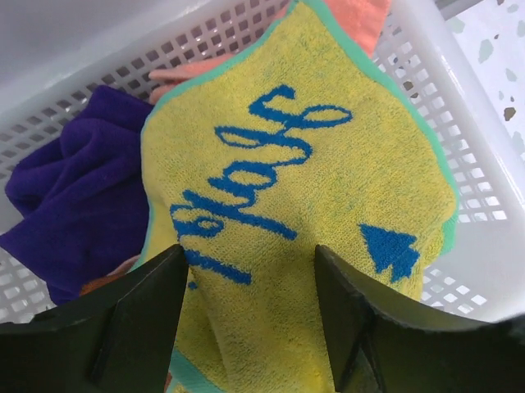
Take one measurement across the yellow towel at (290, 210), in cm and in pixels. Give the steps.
True size ≈ 15.1 cm
Endpoints: (186, 292), (416, 111)
Size in the image = √((416 - 186)² + (292 - 111)²) = 293 px
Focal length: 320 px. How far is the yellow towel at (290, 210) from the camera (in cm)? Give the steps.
Distance from the camera = focal length × true size / size in the image = 320 × 15.1 / 293 = 16.5 cm
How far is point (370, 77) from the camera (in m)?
0.176
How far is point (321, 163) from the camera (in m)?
0.159
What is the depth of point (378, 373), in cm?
6.9
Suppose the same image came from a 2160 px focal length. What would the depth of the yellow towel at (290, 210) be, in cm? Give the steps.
Distance from the camera = focal length × true size / size in the image = 2160 × 15.1 / 293 = 111.3 cm
